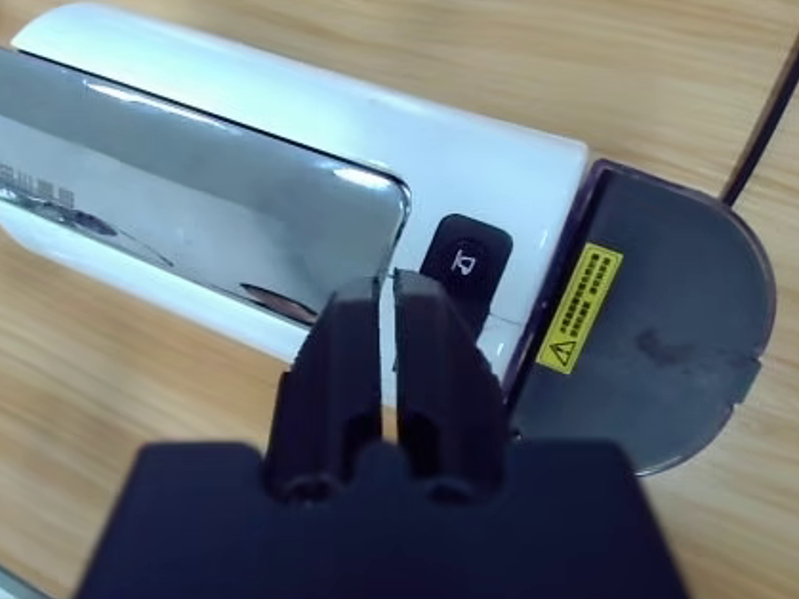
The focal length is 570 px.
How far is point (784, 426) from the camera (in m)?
0.330
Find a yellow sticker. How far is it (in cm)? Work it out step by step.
Pixel: (599, 264)
Opposite edges: (551, 367), (605, 249)
Span in the image = sqrt((605 - 551)^2 + (367 - 249)^2) = 130 px
Real span: about 4.4 cm
Distance from the camera = focal length * real span / span in the image = 570 * 4.4 / 130 = 19.3 cm
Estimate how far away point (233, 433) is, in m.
0.436
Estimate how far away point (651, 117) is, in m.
0.326
